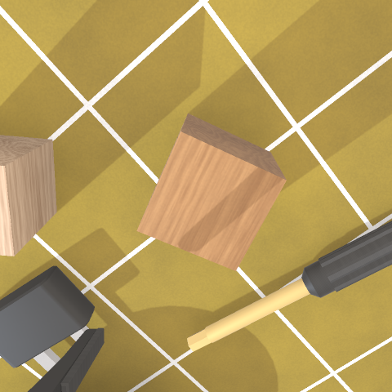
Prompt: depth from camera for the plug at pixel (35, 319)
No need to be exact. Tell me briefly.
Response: I'd say 0.17 metres.

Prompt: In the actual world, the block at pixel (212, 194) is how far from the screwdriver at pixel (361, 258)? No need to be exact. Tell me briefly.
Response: Looks like 0.07 metres.

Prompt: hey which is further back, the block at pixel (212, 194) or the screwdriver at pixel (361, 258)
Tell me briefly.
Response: That would be the screwdriver.

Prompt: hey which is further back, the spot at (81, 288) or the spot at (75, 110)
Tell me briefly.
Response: The spot at (81, 288), by depth.

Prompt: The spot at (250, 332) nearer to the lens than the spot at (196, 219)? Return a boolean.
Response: false

